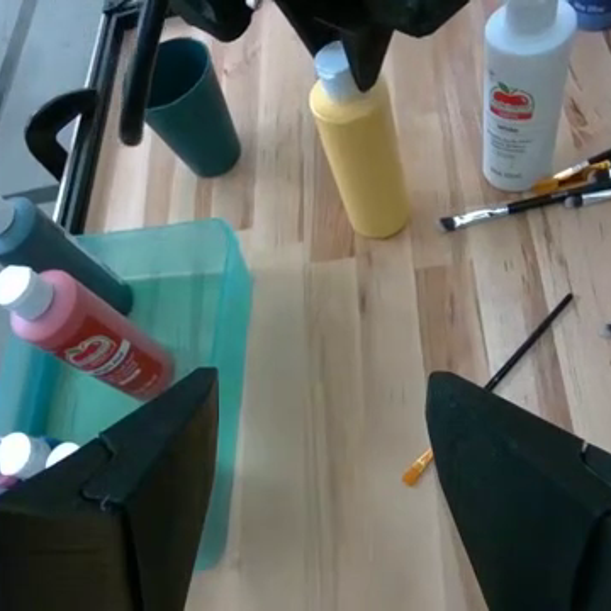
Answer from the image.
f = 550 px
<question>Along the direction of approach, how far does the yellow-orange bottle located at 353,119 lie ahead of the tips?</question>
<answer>Approximately 0.250 metres.</answer>
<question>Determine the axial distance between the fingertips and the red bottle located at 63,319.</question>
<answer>Approximately 0.214 metres.</answer>
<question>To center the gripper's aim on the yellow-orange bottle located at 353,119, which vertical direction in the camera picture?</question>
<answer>Up.</answer>
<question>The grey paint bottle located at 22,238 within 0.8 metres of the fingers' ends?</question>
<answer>Yes.</answer>
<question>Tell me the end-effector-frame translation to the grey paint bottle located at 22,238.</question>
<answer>0.187 metres to the left; 0.027 metres down; 0.276 metres forward.</answer>
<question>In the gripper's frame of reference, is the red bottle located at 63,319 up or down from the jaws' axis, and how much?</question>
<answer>0.064 metres down.</answer>
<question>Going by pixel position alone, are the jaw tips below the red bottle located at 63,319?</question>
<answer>Yes.</answer>
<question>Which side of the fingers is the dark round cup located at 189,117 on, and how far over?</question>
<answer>0.084 metres to the left.</answer>
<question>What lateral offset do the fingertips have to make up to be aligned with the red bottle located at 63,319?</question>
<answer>0.140 metres to the left.</answer>
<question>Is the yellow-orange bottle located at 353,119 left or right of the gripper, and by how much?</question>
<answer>0.035 metres to the right.</answer>
